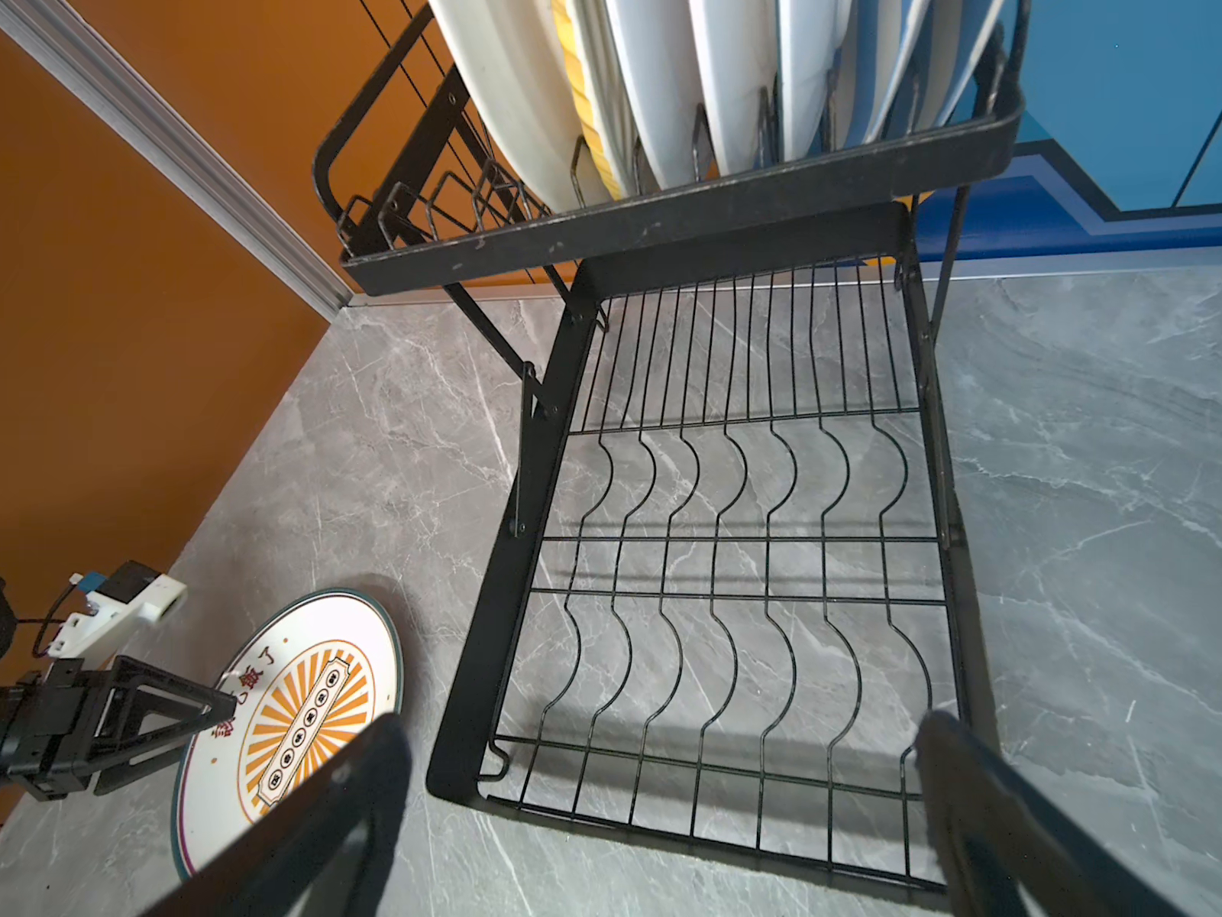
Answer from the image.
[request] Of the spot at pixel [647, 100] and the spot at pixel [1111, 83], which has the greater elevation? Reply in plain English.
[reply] It's the spot at pixel [647, 100].
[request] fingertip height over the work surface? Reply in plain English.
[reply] The drop is 25.1 cm.
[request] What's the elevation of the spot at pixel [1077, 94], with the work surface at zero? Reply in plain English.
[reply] It's 10.4 cm up.
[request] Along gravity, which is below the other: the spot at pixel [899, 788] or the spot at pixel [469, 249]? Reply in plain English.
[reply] The spot at pixel [899, 788] is lower.
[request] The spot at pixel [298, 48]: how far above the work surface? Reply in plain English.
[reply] It's 24.8 cm up.
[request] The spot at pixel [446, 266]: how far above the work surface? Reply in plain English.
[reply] Its height is 24.2 cm.
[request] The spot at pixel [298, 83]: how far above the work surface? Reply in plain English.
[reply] It's 22.6 cm up.
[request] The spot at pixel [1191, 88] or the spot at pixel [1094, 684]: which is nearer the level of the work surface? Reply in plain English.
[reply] The spot at pixel [1094, 684] is lower.
